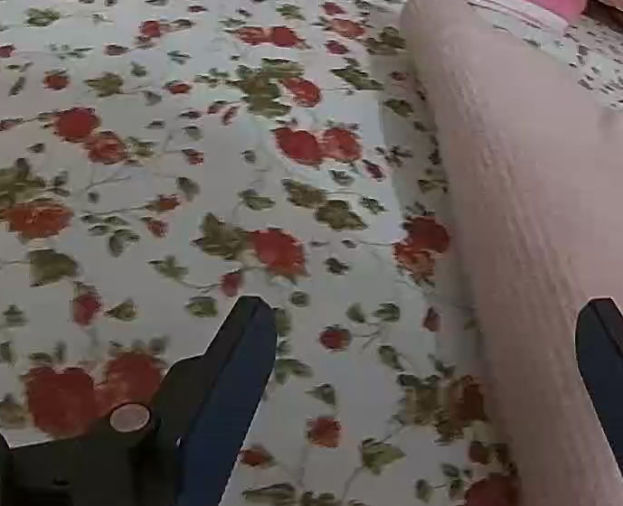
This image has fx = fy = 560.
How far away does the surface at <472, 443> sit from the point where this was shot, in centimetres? 17.7 cm
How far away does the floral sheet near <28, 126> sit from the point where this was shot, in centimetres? 18.4 cm
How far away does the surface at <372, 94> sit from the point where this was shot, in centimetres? 27.1 cm
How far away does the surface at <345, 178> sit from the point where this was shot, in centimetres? 23.1 cm
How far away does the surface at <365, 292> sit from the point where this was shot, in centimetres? 19.9 cm
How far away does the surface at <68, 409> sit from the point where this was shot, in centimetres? 14.0 cm
